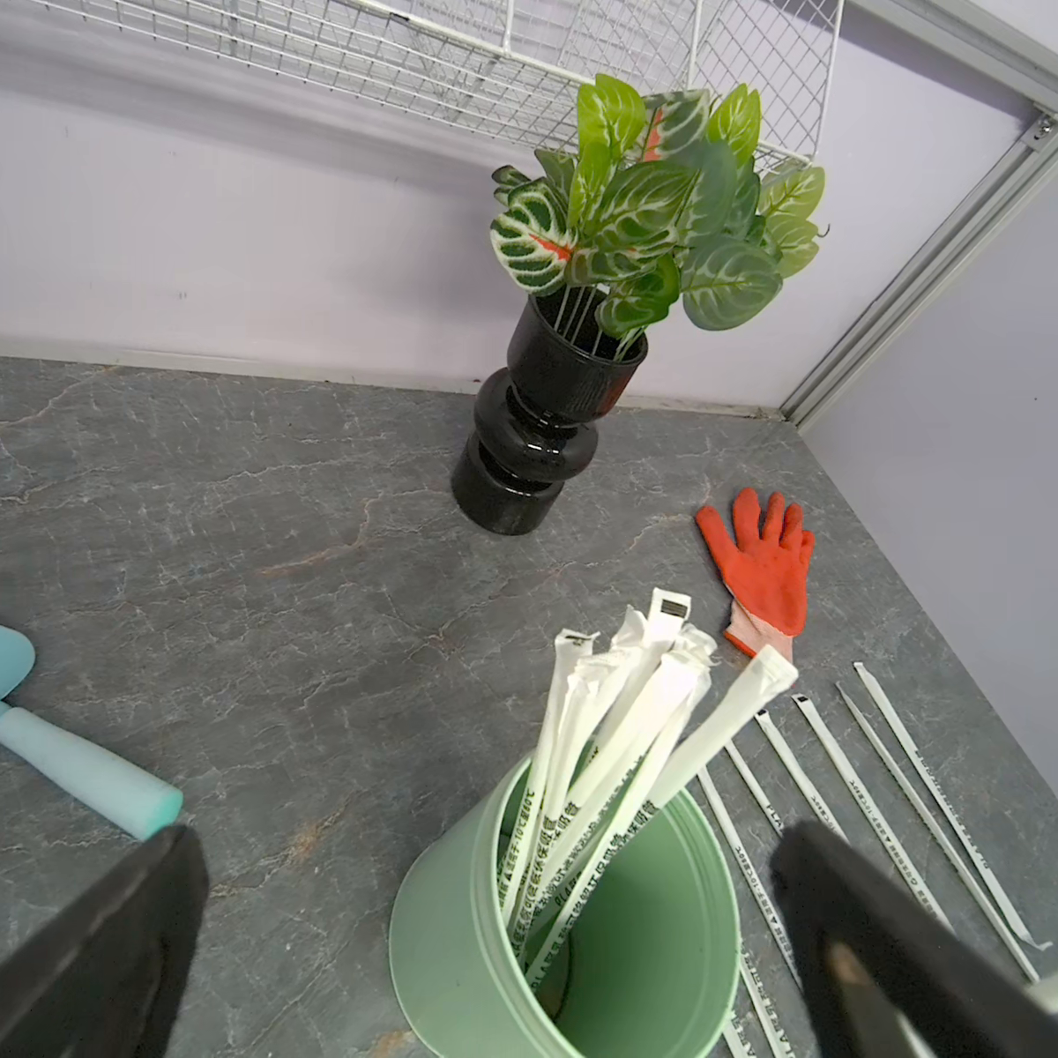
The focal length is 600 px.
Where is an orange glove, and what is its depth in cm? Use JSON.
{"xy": [762, 560], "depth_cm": 59.8}
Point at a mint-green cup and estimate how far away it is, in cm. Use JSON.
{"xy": [656, 938], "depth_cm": 26.1}
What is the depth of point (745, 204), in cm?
35.5
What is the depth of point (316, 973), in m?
0.301
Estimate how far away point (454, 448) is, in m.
0.561
